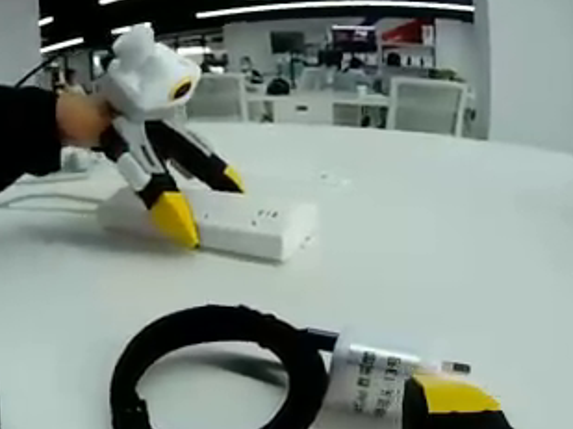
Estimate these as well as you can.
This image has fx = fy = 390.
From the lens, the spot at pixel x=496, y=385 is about 177 mm away.
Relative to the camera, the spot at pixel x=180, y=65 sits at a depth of 337 mm.
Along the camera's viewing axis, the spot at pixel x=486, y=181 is 572 mm out.
